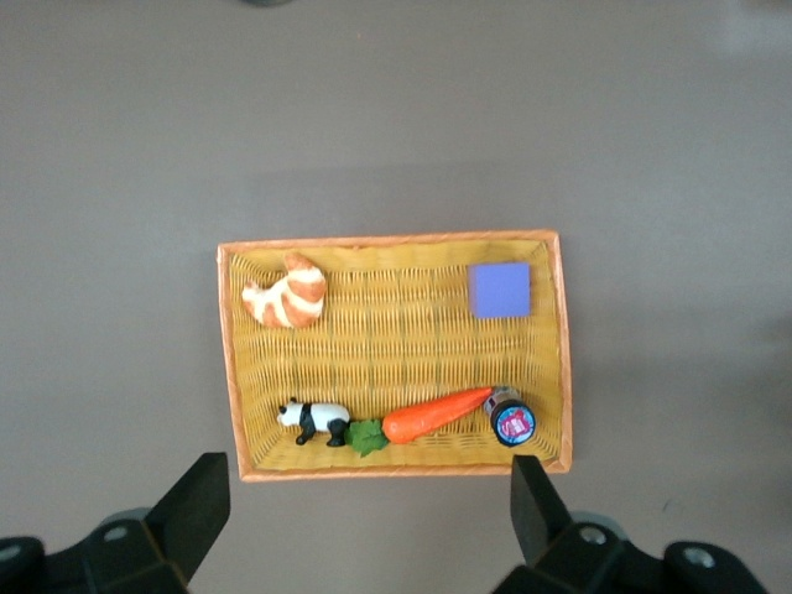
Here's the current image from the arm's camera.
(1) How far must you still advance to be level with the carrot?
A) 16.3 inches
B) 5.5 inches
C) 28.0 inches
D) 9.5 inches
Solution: A
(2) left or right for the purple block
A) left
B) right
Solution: B
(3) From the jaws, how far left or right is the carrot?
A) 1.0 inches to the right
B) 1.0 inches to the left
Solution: A
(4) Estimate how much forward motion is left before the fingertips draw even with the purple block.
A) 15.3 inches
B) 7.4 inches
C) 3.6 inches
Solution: A
